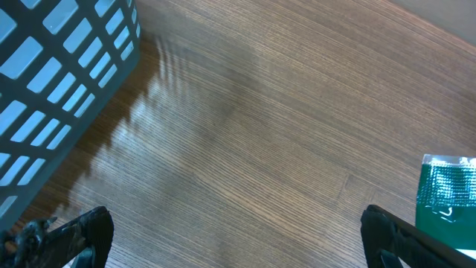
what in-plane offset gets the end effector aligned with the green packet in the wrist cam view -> 9.9 inches to the right and 5.8 inches down
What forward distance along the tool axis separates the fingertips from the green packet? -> Around 5.7 inches
